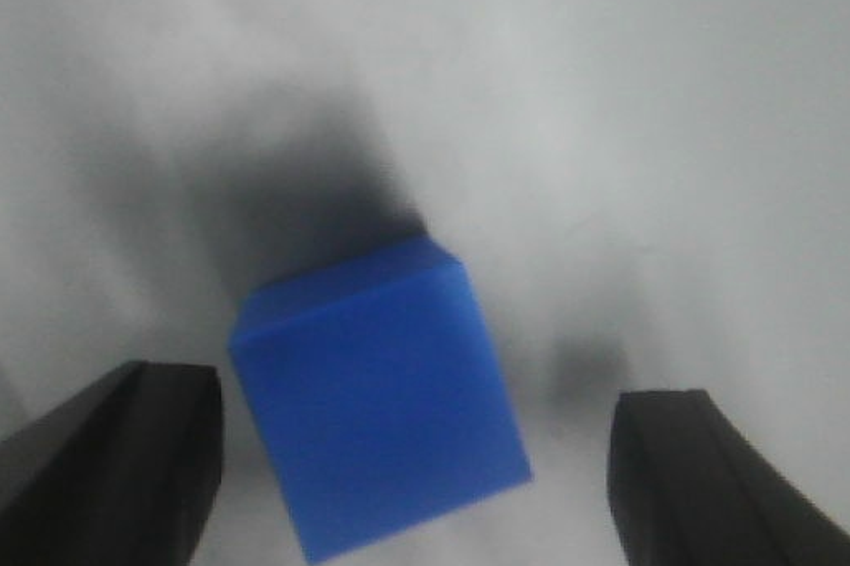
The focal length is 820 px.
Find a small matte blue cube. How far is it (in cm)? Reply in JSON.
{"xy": [363, 355], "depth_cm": 11.9}
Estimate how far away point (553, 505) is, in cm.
16.2
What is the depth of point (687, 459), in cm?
10.0
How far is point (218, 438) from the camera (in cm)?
12.0
